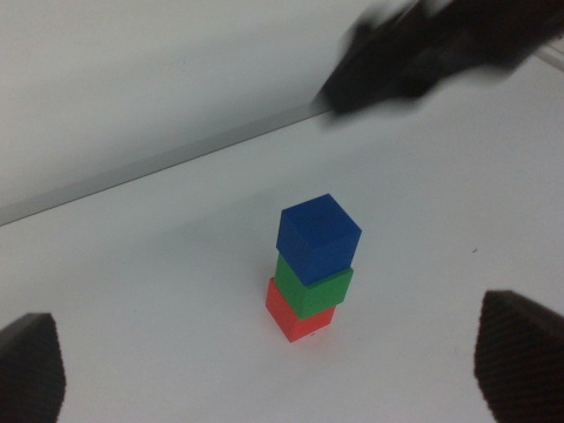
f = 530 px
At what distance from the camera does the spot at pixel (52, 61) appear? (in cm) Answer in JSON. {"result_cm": 55.7}
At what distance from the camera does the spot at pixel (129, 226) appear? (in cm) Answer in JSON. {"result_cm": 61.2}
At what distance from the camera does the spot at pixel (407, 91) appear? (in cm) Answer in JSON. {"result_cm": 26.7}
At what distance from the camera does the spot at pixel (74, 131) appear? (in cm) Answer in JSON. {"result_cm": 63.0}
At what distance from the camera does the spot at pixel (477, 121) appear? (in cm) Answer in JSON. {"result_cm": 79.5}
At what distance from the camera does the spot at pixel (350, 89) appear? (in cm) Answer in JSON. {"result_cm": 28.5}
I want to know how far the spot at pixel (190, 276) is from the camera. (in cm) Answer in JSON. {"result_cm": 57.0}
